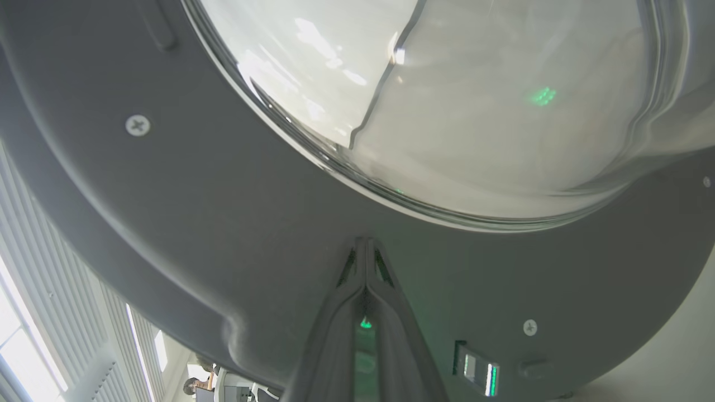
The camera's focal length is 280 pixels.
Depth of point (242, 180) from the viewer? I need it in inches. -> 3.9 inches
